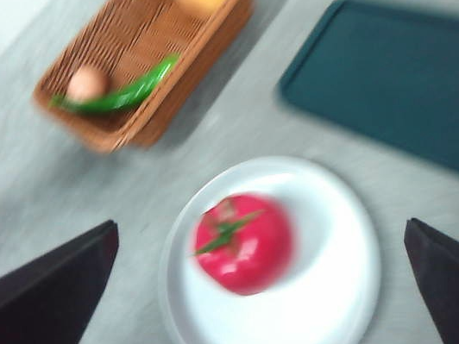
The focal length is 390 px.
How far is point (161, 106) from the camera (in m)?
0.418
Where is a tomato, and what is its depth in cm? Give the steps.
Pixel: (243, 236)
Opposite edges: (206, 271), (285, 215)
Size in the image = √((285 - 206)² + (271 - 215)²) = 97 px
True size ≈ 7.4 cm
Distance = focal length × true size / size in the image = 390 × 7.4 / 97 = 29.8 cm
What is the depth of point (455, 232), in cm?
29.9
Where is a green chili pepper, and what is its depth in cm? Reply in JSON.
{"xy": [130, 96], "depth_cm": 44.6}
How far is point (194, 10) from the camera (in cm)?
51.9
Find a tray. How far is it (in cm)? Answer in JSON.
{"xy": [140, 27], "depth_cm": 53.7}
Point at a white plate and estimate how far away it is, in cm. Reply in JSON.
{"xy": [320, 305], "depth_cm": 30.4}
